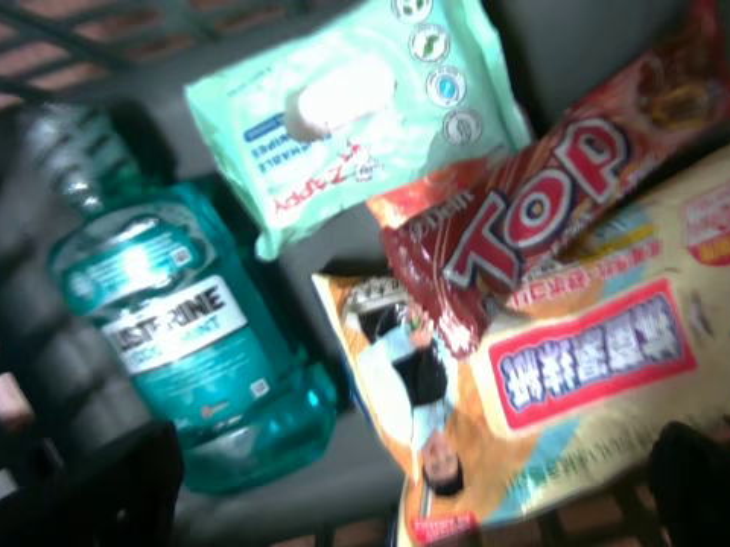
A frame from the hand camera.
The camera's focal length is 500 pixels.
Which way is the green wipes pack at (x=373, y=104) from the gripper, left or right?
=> Left
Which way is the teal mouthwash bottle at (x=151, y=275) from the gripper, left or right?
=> Left
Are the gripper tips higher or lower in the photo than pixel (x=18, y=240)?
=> Lower
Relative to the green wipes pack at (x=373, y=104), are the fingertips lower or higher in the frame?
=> Lower
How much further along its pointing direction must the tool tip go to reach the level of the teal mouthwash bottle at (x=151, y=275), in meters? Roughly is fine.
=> 0.10 meters
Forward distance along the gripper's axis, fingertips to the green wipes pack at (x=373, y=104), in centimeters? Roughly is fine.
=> 12 centimeters
